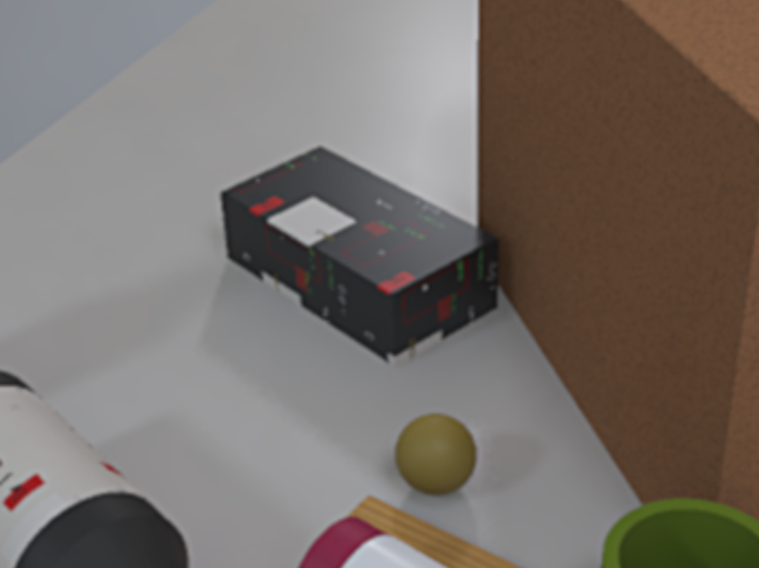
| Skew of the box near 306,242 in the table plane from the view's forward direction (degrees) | 41 |
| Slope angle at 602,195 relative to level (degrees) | 90 |
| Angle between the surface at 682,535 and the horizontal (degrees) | 90 |
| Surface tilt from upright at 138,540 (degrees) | 52 |
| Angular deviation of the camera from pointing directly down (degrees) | 55 |
